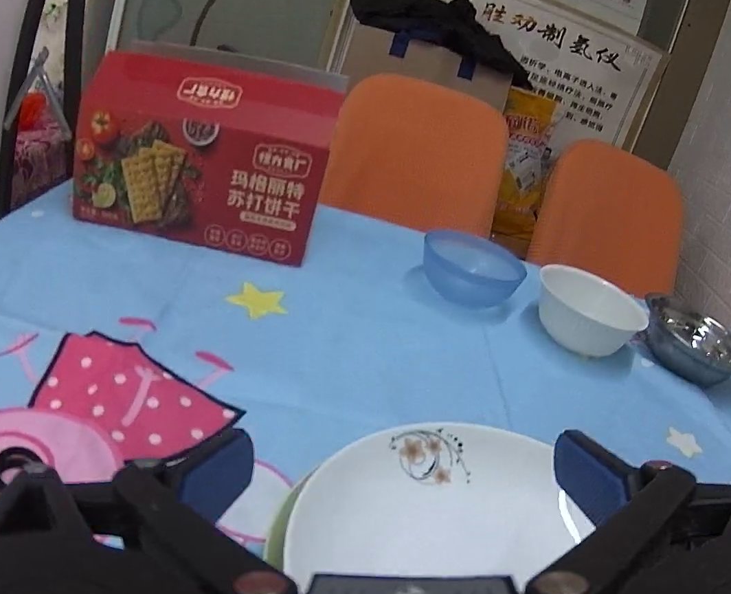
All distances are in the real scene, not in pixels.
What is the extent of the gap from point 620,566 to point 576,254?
1.027 meters

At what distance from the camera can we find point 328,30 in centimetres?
129.6

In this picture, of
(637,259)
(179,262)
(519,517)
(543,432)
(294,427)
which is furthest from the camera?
(637,259)

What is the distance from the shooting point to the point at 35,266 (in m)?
0.336

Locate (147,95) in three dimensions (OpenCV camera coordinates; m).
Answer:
(-0.184, -0.167, 0.376)

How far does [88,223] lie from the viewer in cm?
41.3

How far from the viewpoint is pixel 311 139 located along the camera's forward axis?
0.392 m

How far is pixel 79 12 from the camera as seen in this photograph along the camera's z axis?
1.540 ft

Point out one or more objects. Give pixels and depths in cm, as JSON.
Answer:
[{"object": "desk", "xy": [370, 336], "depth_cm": 37.8}]

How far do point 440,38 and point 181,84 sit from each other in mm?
906

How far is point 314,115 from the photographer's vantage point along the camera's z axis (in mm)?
398

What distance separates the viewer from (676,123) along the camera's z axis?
1275 mm

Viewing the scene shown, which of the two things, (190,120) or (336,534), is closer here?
(336,534)

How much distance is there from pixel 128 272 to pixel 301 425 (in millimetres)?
193

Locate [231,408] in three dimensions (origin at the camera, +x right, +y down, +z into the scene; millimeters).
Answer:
(-76, 62, 276)

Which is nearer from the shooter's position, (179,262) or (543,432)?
(543,432)

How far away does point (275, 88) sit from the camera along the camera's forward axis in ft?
1.308

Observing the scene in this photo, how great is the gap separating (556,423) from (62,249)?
0.405 meters
